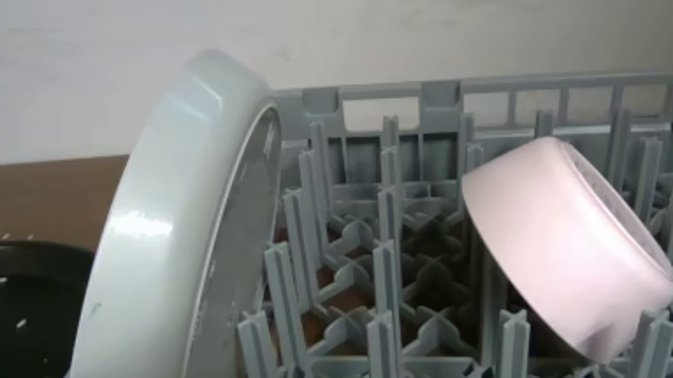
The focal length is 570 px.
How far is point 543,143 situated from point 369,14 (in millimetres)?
333

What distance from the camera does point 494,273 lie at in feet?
0.945

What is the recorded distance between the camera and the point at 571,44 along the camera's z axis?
23.23 inches

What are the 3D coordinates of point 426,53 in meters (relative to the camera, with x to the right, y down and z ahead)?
(0.094, -0.141, 0.598)

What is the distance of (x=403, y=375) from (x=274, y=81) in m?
0.392

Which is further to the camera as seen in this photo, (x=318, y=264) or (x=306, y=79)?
(x=306, y=79)

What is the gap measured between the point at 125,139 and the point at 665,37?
58.9 centimetres

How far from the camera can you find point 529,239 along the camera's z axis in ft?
0.856

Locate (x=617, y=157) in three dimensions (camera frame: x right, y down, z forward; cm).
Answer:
(21.7, -2.4, 43.8)

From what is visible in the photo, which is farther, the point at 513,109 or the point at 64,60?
the point at 64,60

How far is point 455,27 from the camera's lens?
1.921ft

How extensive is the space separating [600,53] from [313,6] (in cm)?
30.1

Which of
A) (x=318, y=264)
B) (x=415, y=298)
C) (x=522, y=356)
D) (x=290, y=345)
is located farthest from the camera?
(x=318, y=264)

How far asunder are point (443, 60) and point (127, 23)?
12.99 inches

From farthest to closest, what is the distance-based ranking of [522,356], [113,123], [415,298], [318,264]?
[113,123] > [318,264] > [415,298] > [522,356]

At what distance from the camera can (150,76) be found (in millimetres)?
615

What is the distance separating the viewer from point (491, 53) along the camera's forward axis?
23.49 inches

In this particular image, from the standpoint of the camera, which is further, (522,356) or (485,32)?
(485,32)

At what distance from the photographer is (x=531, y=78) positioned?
0.454 m

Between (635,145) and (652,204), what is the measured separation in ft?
0.163

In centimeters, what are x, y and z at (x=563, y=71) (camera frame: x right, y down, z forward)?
(24.0, -12.4, 60.2)

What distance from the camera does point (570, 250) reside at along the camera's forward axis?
0.255 meters

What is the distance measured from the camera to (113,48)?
1.975 ft
